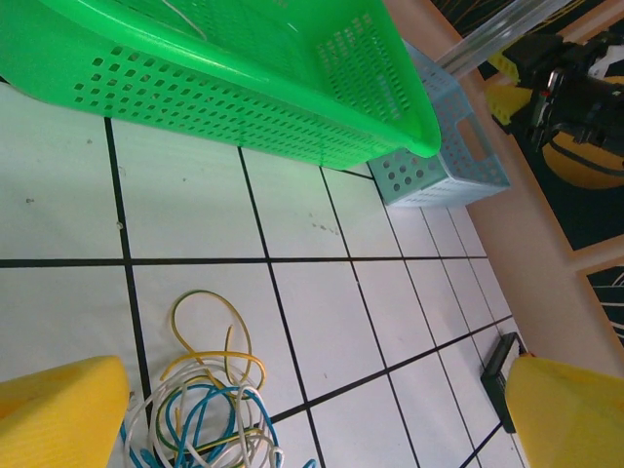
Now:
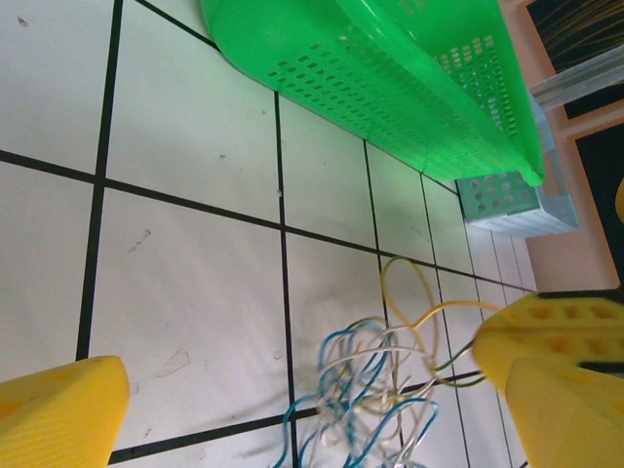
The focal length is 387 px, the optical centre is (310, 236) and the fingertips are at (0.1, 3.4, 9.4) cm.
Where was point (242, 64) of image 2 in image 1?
[43, 95]
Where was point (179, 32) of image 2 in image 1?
out of view
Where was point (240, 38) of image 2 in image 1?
[17, 68]
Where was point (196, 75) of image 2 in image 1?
out of view
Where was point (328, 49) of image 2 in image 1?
[113, 62]
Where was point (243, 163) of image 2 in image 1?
[61, 202]
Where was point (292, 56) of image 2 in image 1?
[82, 76]
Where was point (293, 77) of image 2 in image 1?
[104, 98]
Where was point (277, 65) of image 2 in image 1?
[76, 89]
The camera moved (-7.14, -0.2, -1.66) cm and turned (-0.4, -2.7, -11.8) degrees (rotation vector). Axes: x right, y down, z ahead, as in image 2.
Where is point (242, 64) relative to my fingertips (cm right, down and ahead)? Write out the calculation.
Same point in image 1: (43, 95)
Lens distortion: small
With the camera's turn undone = (43, 95) rotated by (0.4, 2.7, 11.8) degrees = (102, 48)
Disparity in x = 102 - 242 = -140 px
Pixels from centre = 102 - 310 = -208 px
Depth = (focal length · move right - pixels from centre · move ahead) / disparity = (387 · (-7.14) - (-208) · (-1.66)) / (-140) = (-2763.18 - 345.28) / (-140) = -3108.46 / (-140) = 22.2 cm
Right of the camera = (x - centre x) · depth / focal length = (242 - 310) · 22.2 / 387 = -3.9 cm
Down from the camera = (y - centre y) · depth / focal length = (64 - 236) · 22.2 / 387 = -9.9 cm
Offset = (right, down, depth) - fingertips = (-3.9, -9.9, 22.2) - (0.1, 3.4, 9.4) = (-4.0, -13.3, 12.8) cm
If I closed now, would that point be between the fingertips? no
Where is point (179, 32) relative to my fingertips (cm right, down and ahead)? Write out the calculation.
Same point in image 1: out of view, so can't triangulate
Depth ≈ 20.0 cm
Right of the camera = (x - centre x) · depth / focal length = (179 - 310) · 20.0 / 387 = -6.8 cm
Down from the camera = (y - centre y) · depth / focal length = (32 - 236) · 20.0 / 387 = -10.5 cm
Offset = (right, down, depth) - fingertips = (-6.8, -10.5, 20.0) - (0.1, 3.4, 9.4) = (-6.9, -13.9, 10.6) cm
If I closed now, would that point be between the fingertips? no
